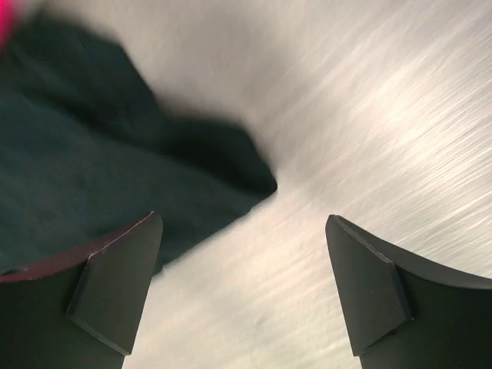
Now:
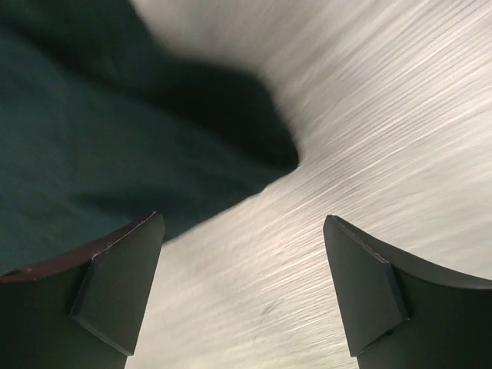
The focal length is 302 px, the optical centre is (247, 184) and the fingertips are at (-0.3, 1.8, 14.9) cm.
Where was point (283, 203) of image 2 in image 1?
[266, 222]
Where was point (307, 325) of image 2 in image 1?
[297, 332]
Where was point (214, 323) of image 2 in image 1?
[213, 338]
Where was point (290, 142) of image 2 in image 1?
[269, 173]
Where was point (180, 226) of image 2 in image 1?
[180, 248]
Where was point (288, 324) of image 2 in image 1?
[280, 333]
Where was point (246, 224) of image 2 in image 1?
[236, 243]
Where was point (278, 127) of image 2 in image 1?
[259, 161]
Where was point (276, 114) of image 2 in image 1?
[257, 152]
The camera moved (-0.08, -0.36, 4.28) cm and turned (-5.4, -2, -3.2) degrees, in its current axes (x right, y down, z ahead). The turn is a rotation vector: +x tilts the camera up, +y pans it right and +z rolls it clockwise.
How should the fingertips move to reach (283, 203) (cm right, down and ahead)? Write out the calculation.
In image 1: (266, 222)
Lens distortion: small
With the camera's turn undone = (266, 222) rotated by (5.4, 2, 3.2) degrees = (275, 195)
Shift in x = 275 - 283 = -8 px, too small to triangulate
Depth ~ 20.7 cm
Right of the camera = (x - centre x) * depth / focal length = (283 - 247) * 20.7 / 302 = 2.5 cm
Down from the camera = (y - centre y) * depth / focal length = (203 - 184) * 20.7 / 302 = 1.3 cm
Offset = (right, down, depth) - fingertips = (2.5, 1.3, 20.7) - (-0.3, 1.8, 14.9) = (2.8, -0.5, 5.8) cm
If I closed now, would that point be between the fingertips? no
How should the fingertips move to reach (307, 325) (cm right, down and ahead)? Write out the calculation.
In image 1: (297, 332)
Lens distortion: small
With the camera's turn undone = (297, 332) rotated by (5.4, 2, 3.2) degrees = (298, 302)
Shift in y = 302 - 325 = -23 px
Pixels from centre = 302 - 184 = 118 px
Depth = (focal length * move down - pixels from centre * move ahead) / shift = (302 * (-0.36) - 118 * 4.28) / (-23) = (-108.72 - 505.04) / (-23) = -613.76 / (-23) = 26.7 cm
Right of the camera ~ 5.4 cm
Down from the camera ~ 12.6 cm
Offset = (right, down, depth) - fingertips = (5.4, 12.6, 26.7) - (-0.3, 1.8, 14.9) = (5.7, 10.8, 11.8) cm
If I closed now, would that point be between the fingertips? no
